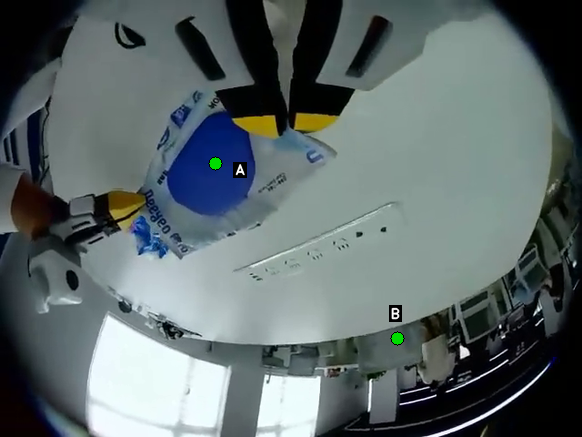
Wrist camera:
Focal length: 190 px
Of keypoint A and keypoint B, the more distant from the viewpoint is keypoint B.
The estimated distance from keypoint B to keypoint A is 1.369 m.
